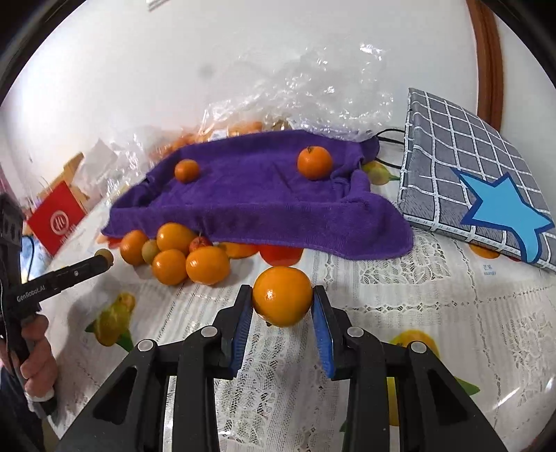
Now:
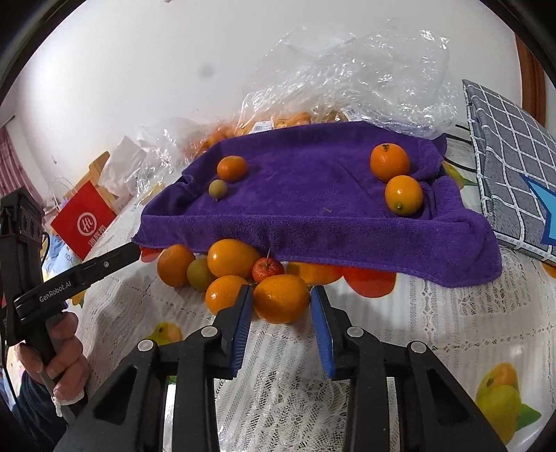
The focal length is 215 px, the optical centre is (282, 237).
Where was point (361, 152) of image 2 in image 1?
[295, 156]
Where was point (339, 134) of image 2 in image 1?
[280, 142]
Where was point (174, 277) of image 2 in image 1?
[132, 256]
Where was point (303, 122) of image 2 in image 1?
[254, 130]
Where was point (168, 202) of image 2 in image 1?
[132, 199]
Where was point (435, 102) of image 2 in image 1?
[371, 108]
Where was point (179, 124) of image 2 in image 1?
[148, 132]
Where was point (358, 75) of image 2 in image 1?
[305, 88]
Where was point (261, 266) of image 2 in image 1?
[194, 242]
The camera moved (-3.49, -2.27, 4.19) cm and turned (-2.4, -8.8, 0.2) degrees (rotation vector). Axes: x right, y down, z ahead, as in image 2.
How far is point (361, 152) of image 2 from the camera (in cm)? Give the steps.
In image 1: (295, 156)
Lens distortion: too large to triangulate
Depth by eye: about 24.9 cm
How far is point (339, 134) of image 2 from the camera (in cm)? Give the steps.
In image 1: (280, 142)
Lens distortion: too large to triangulate
Depth by eye: about 27.0 cm
